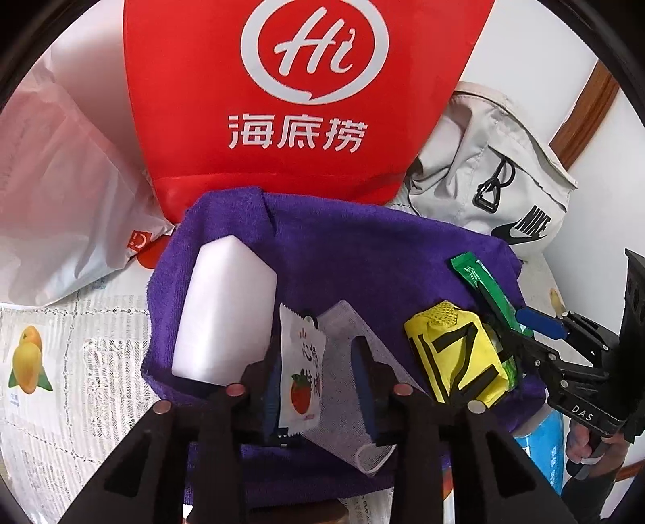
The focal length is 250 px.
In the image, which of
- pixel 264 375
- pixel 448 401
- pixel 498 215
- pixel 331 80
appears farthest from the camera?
pixel 498 215

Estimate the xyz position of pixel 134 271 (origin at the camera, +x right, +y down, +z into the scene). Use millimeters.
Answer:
(-152, -7, 164)

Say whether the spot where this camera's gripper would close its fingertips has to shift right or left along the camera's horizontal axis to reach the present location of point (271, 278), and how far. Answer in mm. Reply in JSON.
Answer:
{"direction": "left", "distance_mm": 31}

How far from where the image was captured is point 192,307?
0.116 m

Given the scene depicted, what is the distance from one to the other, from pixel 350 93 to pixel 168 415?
0.620 ft

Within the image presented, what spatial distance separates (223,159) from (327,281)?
12.4cm

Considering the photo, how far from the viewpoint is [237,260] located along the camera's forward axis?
0.135m

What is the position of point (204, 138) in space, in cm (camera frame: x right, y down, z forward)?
(-7.6, -9.4, 13.3)

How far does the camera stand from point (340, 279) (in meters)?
0.202

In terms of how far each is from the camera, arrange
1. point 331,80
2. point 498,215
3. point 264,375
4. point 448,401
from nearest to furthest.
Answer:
1. point 264,375
2. point 331,80
3. point 448,401
4. point 498,215

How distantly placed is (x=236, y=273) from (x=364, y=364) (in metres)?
0.083

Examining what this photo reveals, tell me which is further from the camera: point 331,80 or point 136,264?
point 136,264

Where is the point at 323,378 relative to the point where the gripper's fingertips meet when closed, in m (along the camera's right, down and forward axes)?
(0.003, 0.031, 0.026)

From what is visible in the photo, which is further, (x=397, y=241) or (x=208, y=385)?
(x=397, y=241)

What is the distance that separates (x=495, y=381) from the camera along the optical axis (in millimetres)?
155

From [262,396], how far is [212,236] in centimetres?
12.6

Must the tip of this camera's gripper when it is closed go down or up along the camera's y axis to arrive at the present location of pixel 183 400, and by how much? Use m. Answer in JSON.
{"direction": "down", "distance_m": 0.021}

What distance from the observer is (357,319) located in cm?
17.8

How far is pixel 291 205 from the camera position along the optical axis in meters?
0.189

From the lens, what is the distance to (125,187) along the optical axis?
142 millimetres

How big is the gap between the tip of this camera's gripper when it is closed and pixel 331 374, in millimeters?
42

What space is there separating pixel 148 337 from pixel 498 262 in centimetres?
35.7

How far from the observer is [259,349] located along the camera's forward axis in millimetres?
133

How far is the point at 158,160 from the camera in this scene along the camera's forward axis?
13.6cm

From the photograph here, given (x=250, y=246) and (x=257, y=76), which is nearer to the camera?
(x=257, y=76)

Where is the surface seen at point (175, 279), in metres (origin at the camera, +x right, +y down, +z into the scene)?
(-0.089, 0.000, 0.136)

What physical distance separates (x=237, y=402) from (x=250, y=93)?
15.8 centimetres
